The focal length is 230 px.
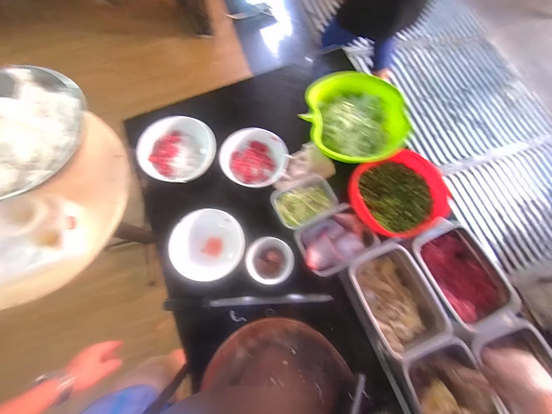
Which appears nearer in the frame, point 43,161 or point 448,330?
point 448,330

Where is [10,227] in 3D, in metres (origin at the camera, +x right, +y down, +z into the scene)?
(-0.624, 0.048, 0.548)

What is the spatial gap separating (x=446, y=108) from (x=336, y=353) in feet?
5.716

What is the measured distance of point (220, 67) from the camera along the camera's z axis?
1.706 meters

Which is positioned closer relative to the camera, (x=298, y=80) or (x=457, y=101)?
(x=298, y=80)

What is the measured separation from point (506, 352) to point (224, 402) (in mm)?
569

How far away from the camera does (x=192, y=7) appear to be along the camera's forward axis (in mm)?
1766

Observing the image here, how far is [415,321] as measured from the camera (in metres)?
0.517

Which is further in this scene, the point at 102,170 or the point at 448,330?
the point at 102,170

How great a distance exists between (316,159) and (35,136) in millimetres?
699

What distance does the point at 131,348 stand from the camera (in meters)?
1.172

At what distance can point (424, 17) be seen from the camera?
1781mm

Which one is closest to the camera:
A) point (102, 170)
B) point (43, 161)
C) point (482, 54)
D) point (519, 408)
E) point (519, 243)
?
point (519, 408)

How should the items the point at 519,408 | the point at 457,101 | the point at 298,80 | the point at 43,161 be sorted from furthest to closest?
1. the point at 457,101
2. the point at 298,80
3. the point at 43,161
4. the point at 519,408

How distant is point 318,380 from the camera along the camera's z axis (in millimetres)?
500

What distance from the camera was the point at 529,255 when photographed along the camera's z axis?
1316 mm

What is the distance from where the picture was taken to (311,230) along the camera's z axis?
59.0 centimetres

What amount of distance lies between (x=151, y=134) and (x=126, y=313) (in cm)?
104.0

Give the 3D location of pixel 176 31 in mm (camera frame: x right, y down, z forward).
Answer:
(-791, -1404, 1867)

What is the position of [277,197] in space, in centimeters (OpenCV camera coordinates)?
(0.3, -2.5, 61.2)

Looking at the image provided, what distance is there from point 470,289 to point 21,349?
1.836 meters

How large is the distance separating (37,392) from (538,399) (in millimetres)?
784

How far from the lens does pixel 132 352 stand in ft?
3.738
